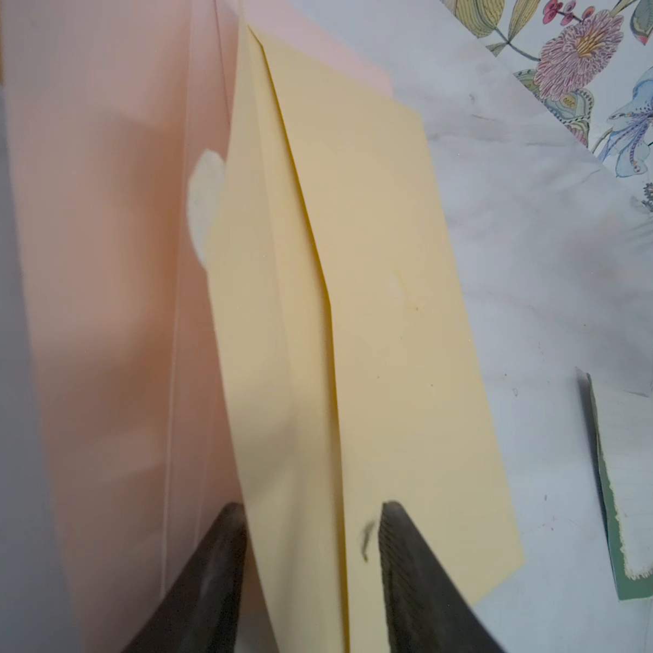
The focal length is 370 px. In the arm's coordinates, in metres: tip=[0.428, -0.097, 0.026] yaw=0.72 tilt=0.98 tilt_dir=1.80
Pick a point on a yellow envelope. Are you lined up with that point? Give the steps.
Yellow envelope: pixel (361, 425)
Where the gripper would land, going straight down: (294, 520)
Gap right in the picture ≈ 0.026 m
Gap up in the picture ≈ 0.026 m
Picture right, in the arm's axes = (cos(yaw), sin(yaw)) = (cos(0.72), sin(0.72)) = (0.752, 0.659)
Picture up, in the arm's axes = (-sin(yaw), cos(yaw)) = (-0.659, 0.752)
Move = gap right * picture right + gap up * picture up = 0.026 * (0.752, 0.659) + 0.026 * (-0.659, 0.752) = (0.002, 0.037) m
Target = tip + move = (0.428, -0.097) + (0.002, 0.037) = (0.430, -0.060) m
Length of the move = sqrt(0.002^2 + 0.037^2) = 0.037 m
Lined up (within 0.02 m)? 0.037 >= 0.02, so no
